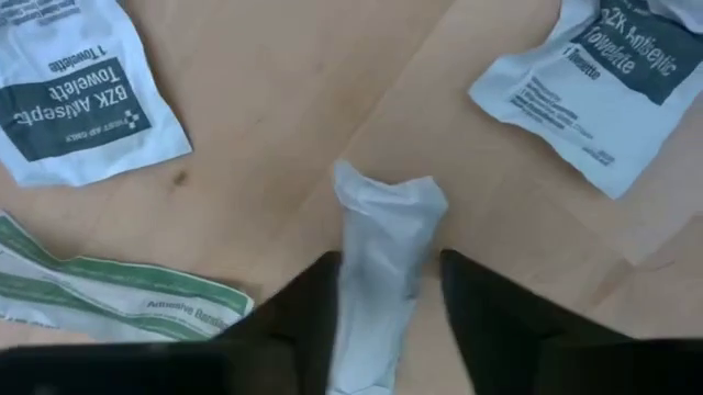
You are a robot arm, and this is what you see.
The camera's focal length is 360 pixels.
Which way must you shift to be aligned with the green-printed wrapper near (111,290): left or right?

Left, judging by the image.

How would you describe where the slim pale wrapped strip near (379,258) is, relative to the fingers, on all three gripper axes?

You'd move 0.3 cm to the left, 0.5 cm up and 0.7 cm back.

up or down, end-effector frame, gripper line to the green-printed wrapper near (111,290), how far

Just 0.8 cm down.

